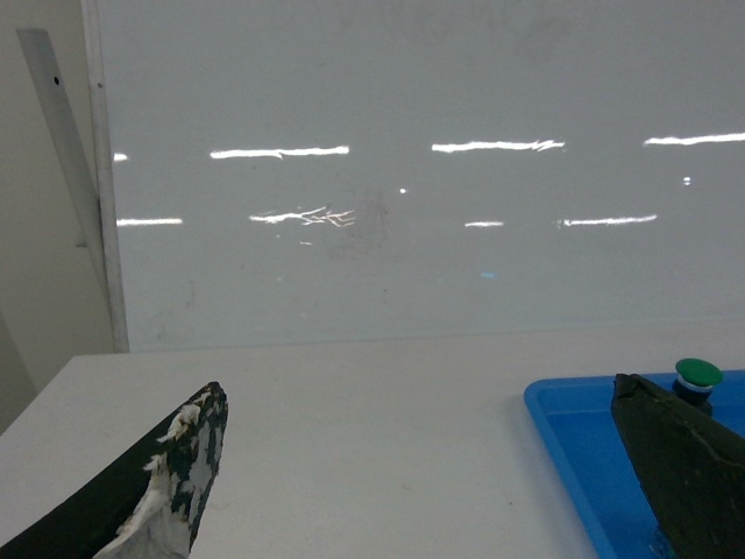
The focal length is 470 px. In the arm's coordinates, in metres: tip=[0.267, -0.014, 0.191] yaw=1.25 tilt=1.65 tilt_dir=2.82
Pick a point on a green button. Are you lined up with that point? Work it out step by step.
Green button: pixel (699, 375)
Spot straight below the gripper: below the image
Error right in the image ≈ 0.278 m
Error up in the image ≈ 0.277 m
Image right, in the arm's axes = (cos(yaw), sin(yaw)) = (cos(1.25), sin(1.25)) = (0.315, 0.949)
Image up, in the arm's axes = (-sin(yaw), cos(yaw)) = (-0.949, 0.315)
Move = error right × image right + error up × image up = 0.278 × (0.315, 0.949) + 0.277 × (-0.949, 0.315) = (-0.175, 0.351) m
New position = tip + move = (0.267, -0.014) + (-0.175, 0.351) = (0.092, 0.337) m
Length of the move = √((-0.175)² + 0.351²) = 0.392 m
Lined up (within 0.02 m)? 0.392 ≥ 0.02, so no
